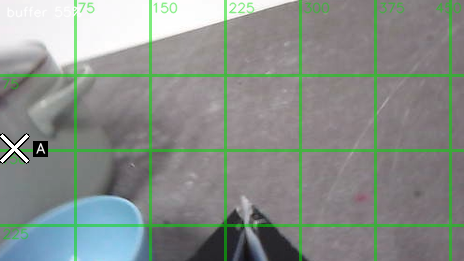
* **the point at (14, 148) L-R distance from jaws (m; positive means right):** -0.166
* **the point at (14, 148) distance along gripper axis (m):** 0.165
